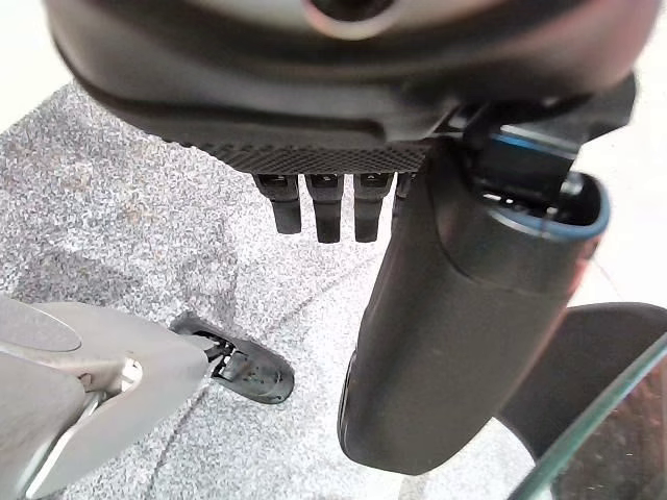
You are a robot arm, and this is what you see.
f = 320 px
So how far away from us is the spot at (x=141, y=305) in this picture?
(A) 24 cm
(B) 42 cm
B

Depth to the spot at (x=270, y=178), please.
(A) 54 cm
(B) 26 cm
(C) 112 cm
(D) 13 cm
D

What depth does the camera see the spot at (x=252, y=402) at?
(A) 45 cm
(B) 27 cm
A

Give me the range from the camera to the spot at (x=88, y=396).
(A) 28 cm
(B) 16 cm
B

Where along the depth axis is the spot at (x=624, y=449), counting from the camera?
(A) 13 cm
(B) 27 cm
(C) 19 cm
C

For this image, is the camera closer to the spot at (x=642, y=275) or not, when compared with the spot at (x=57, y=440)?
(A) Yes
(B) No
B

